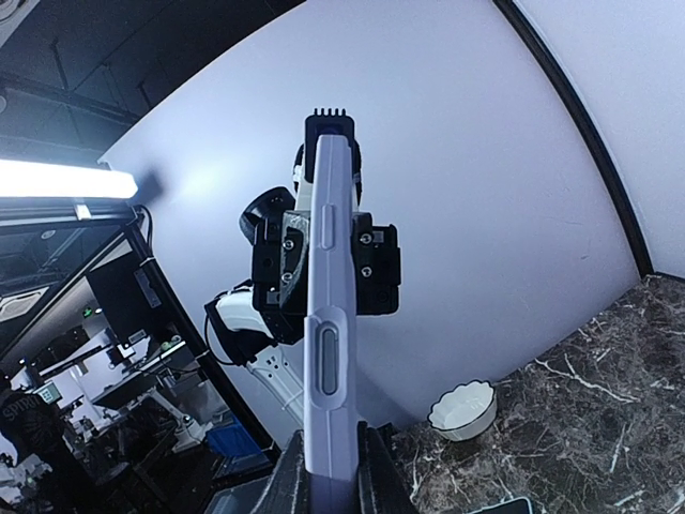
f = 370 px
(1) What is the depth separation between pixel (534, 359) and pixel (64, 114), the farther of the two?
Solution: 1.521 meters
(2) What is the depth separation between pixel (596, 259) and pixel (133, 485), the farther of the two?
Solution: 1.430 meters
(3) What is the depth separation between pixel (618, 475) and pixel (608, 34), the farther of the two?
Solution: 0.127 meters
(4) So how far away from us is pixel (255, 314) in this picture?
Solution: 0.485 meters
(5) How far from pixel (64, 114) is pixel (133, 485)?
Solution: 2.905 meters
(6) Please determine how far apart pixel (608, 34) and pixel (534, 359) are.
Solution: 0.653 meters
